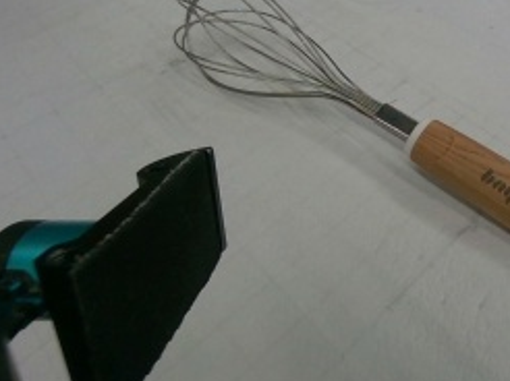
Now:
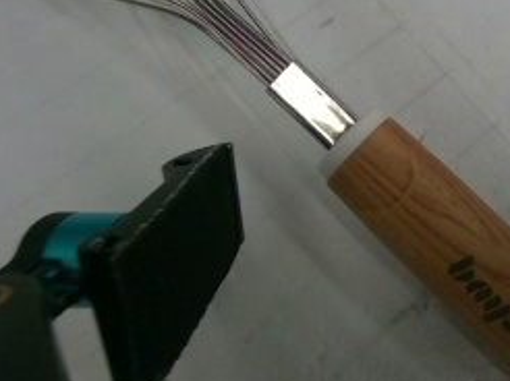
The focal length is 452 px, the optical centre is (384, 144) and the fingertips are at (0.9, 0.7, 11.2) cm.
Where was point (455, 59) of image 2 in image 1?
[466, 109]
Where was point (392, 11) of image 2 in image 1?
[427, 93]
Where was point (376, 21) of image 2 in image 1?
[419, 98]
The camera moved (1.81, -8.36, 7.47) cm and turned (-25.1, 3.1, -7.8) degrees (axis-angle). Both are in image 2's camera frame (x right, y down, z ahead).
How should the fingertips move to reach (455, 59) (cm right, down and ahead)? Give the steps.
Match in image 1: (466, 109)
Lens distortion: small
With the camera's turn undone = (466, 109) rotated by (25.1, -3.1, 7.8) degrees = (469, -98)
Disparity in y = -98 − 59 = -157 px
Pixels from centre = -98 − 144 = -242 px
Depth = (focal length × move down − pixels from centre × move ahead) ÷ disparity = (452 × (-8.36) − (-242) × 7.47) ÷ (-157) = (-3778.72 − (-1807.74)) ÷ (-157) = -1970.98 ÷ (-157) = 12.6 cm
Right of the camera = (x − centre x) × depth ÷ focal length = (455 − 384) × 12.6 ÷ 452 = 2.0 cm
Down from the camera = (y − centre y) × depth ÷ focal length = (59 − 144) × 12.6 ÷ 452 = -2.4 cm
Offset = (right, down, depth) − fingertips = (2.0, -2.4, 12.6) − (0.9, 0.7, 11.2) = (1.1, -3.1, 1.4) cm
If I closed now, would that point be between the fingertips? no
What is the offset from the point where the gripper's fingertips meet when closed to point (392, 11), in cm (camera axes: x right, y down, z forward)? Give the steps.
Match in image 1: (427, 93)
Lens distortion: small
With the camera's turn undone = (427, 93) rotated by (25.1, -3.1, 7.8) degrees = (430, -126)
Disparity in y = -126 − 11 = -137 px
Pixels from centre = -126 − 144 = -270 px
Depth = (focal length × move down − pixels from centre × move ahead) ÷ disparity = (452 × (-8.36) − (-270) × 7.47) ÷ (-137) = (-3778.72 − (-2016.9)) ÷ (-137) = -1761.82 ÷ (-137) = 12.9 cm
Right of the camera = (x − centre x) × depth ÷ focal length = (392 − 384) × 12.9 ÷ 452 = 0.2 cm
Down from the camera = (y − centre y) × depth ÷ focal length = (11 − 144) × 12.9 ÷ 452 = -3.8 cm
Offset = (right, down, depth) − fingertips = (0.2, -3.8, 12.9) − (0.9, 0.7, 11.2) = (-0.7, -4.5, 1.7) cm
If I closed now, would that point be between the fingertips? no
